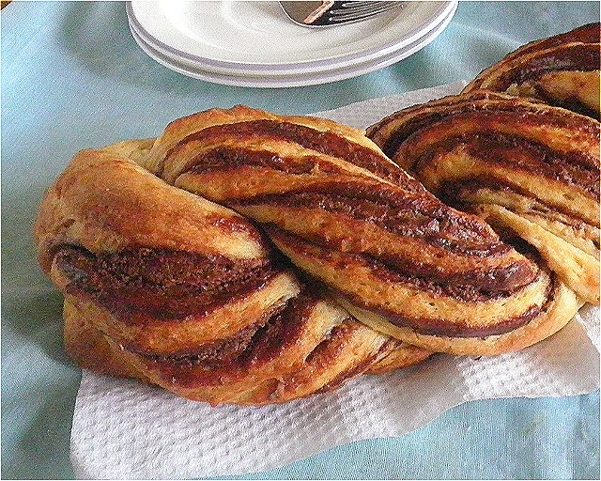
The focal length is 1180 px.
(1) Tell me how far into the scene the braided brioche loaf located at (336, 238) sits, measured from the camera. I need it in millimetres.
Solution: about 491 mm
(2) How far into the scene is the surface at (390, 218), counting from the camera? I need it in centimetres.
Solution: about 49.0 cm
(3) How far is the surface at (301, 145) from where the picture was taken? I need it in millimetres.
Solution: about 516 mm
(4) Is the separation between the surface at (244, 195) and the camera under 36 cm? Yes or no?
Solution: no
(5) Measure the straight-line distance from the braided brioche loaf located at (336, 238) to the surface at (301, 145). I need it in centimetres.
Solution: about 5.0 cm
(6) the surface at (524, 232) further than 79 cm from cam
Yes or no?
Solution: no
